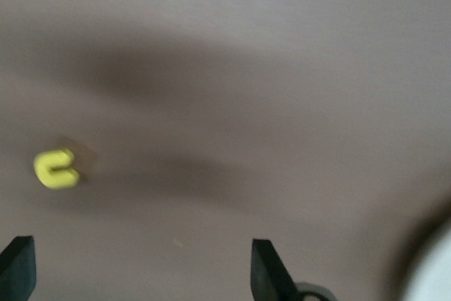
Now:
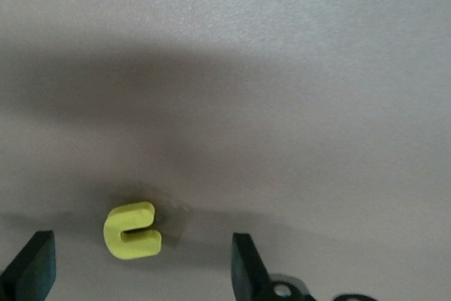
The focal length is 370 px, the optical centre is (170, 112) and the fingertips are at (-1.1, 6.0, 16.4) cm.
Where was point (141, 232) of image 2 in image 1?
[63, 170]
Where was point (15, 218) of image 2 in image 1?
out of view
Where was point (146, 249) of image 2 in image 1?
[66, 182]
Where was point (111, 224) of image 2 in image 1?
[41, 162]
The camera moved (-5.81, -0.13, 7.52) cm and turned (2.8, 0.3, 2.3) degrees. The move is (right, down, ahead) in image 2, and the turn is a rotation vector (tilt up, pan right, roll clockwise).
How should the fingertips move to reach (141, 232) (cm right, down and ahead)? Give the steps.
Match in image 1: (63, 170)
Lens distortion: small
Without the rotation = (63, 170) rotated by (-2.8, -0.3, -2.3) degrees = (63, 193)
Disparity in x = 63 − 141 = -78 px
Pixels from centre = 63 − 170 = -107 px
Depth = (focal length × move right − pixels from centre × move ahead) / disparity = (370 × (-5.81) − (-107) × 7.52) / (-78) = (-2149.7 − (-804.64)) / (-78) = -1345.06 / (-78) = 17.2 cm
Right of the camera = (x − centre x) × depth / focal length = (141 − 170) × 17.2 / 370 = -1.3 cm
Down from the camera = (y − centre y) × depth / focal length = (232 − 112) × 17.2 / 370 = 5.6 cm
Offset = (right, down, depth) − fingertips = (-1.3, 5.6, 17.2) − (-1.1, 6.0, 16.4) = (-0.2, -0.4, 0.8) cm
Between the fingers? maybe
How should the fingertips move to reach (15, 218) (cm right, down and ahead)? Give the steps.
Match in image 1: out of view, so can't triangulate
Depth by eye ≈ 17.3 cm
Right of the camera = (x − centre x) × depth / focal length = (15 − 170) × 17.3 / 370 = -7.2 cm
Down from the camera = (y − centre y) × depth / focal length = (218 − 112) × 17.3 / 370 = 5.0 cm
Offset = (right, down, depth) − fingertips = (-7.2, 5.0, 17.3) − (-1.1, 6.0, 16.4) = (-6.1, -1.0, 0.9) cm
Between the fingers? no
